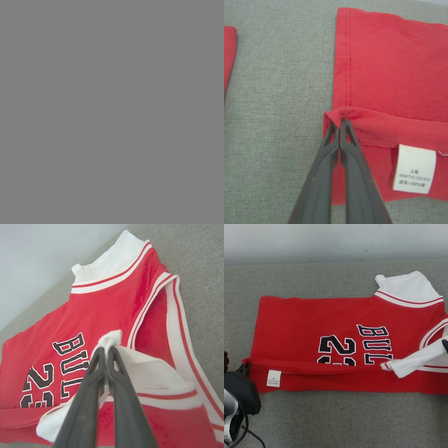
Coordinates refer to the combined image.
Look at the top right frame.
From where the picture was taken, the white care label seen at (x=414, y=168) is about 10.0 cm away.
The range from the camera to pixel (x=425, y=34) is 18.8 cm.
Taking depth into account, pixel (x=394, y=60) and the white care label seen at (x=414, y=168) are 11.3 cm apart.
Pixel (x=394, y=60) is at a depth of 16.3 cm.
